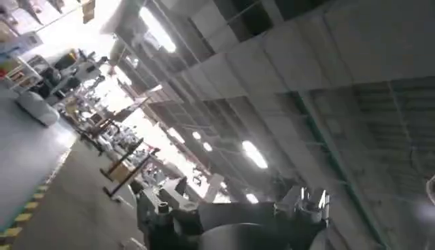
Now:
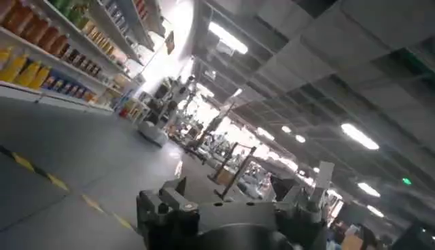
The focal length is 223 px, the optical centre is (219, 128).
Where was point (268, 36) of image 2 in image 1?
[197, 43]
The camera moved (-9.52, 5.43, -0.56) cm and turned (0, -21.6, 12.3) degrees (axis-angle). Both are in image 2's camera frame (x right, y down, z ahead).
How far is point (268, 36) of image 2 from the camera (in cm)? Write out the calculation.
Same point in image 1: (197, 43)
Lens distortion: small
With the camera's turn undone = (197, 43) rotated by (0, 21.6, -12.3) degrees = (264, 39)
Disparity in x = 264 - 268 = -4 px, too small to triangulate
Depth by eye ≈ 429.1 cm
